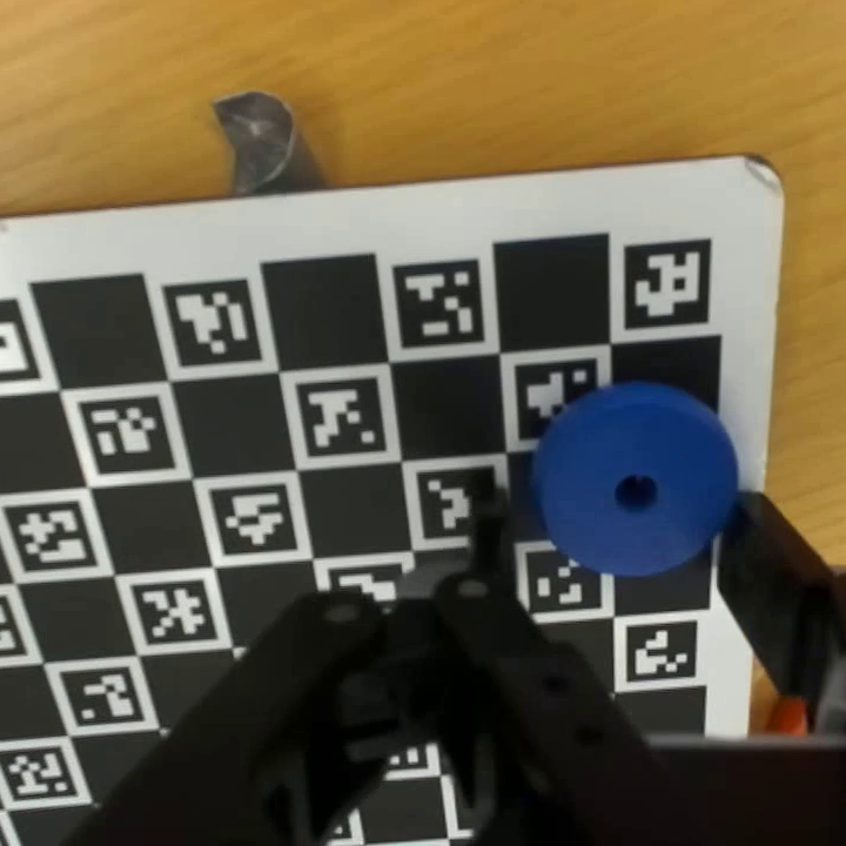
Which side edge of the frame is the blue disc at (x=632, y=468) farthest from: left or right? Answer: Left.
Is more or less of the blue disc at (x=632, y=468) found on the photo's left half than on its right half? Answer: Less.
